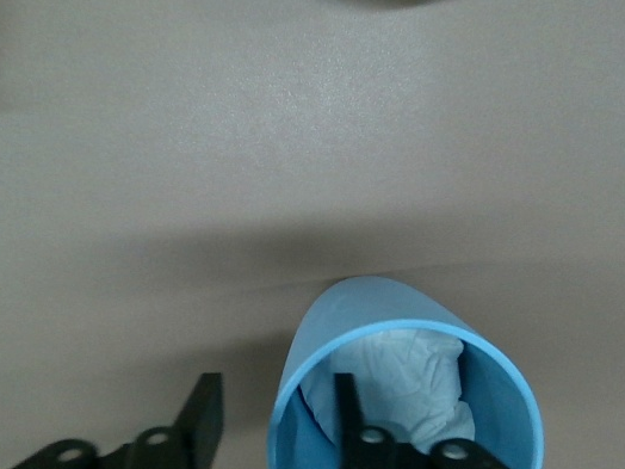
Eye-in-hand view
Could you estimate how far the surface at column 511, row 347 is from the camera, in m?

Depth: 0.238m.

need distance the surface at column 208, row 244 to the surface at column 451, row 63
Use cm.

approx 14.5cm

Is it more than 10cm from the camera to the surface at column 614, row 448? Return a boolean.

True

